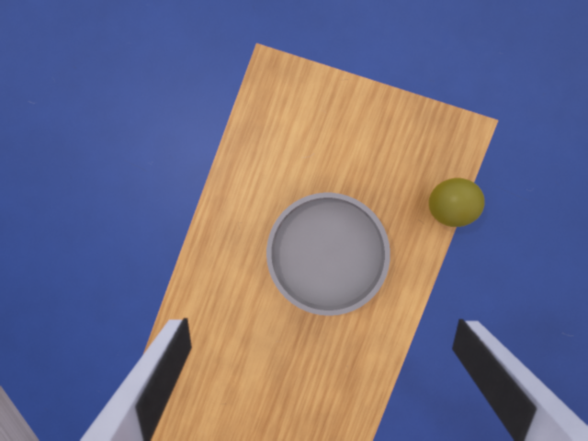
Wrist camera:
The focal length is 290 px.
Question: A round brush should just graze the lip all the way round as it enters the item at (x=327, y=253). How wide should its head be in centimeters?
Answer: 10.4 cm.

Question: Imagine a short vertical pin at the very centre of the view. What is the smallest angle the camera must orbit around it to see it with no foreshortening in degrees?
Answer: 84°.

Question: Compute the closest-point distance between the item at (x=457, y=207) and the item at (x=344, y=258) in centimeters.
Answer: 4.3 cm.

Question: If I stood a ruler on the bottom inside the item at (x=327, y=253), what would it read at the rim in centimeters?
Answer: 1.3 cm.

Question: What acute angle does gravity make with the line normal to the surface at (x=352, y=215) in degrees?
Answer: 0°.

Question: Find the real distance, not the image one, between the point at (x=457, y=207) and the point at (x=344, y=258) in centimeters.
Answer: 10.7 cm.

